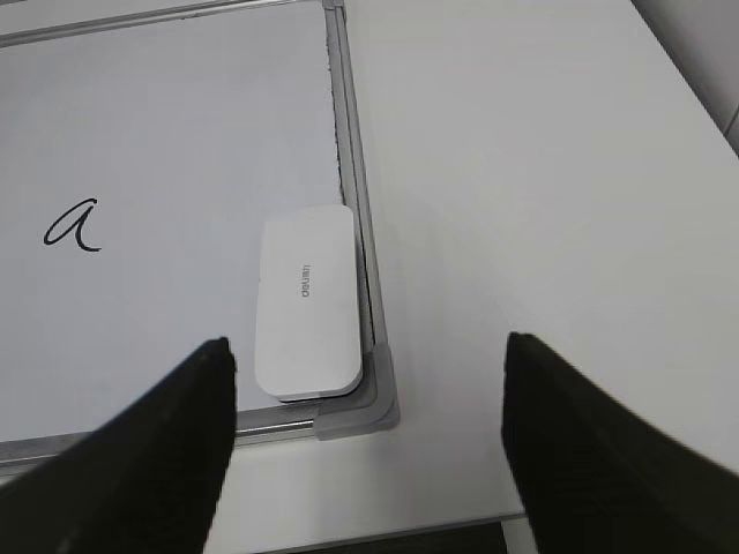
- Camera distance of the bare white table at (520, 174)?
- 42.2 centimeters.
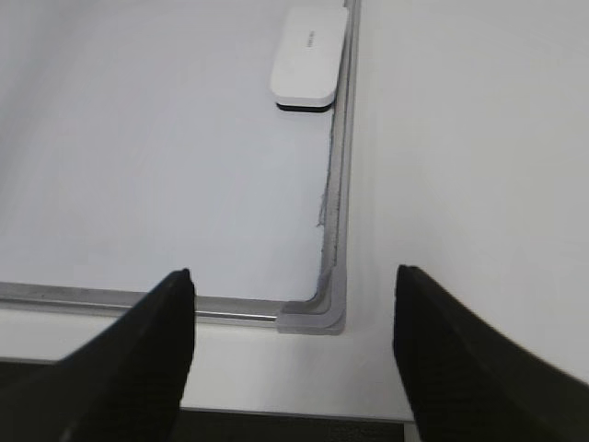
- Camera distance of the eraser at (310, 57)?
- 43.1 centimeters.
